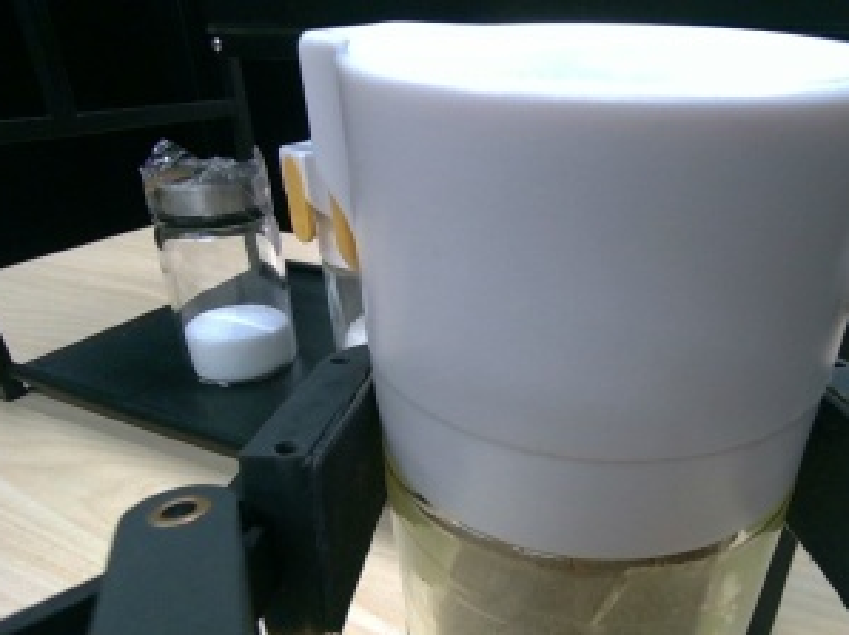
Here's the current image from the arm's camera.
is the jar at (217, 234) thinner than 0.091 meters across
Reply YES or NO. YES
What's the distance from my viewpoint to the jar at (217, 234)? 29.4 centimeters
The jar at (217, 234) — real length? 11.0 centimeters
